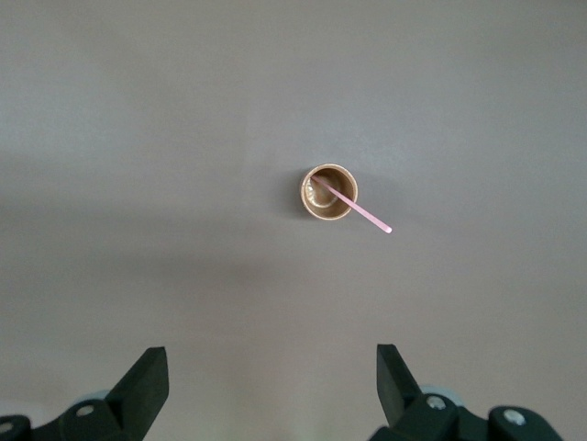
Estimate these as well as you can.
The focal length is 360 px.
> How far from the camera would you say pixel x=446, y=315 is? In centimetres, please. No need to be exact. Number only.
67
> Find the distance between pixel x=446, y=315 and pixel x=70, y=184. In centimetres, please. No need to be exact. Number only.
73
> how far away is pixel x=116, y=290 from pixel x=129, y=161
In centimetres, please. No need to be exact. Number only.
24
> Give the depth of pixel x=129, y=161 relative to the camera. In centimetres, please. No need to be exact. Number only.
63
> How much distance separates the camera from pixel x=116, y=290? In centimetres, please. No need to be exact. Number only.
66
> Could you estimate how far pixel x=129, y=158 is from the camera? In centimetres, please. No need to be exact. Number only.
63
